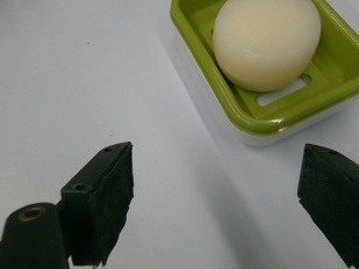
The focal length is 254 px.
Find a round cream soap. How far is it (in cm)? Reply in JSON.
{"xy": [266, 41], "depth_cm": 14.5}
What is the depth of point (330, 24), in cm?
16.4
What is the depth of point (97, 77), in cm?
21.2
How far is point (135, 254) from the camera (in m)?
0.160
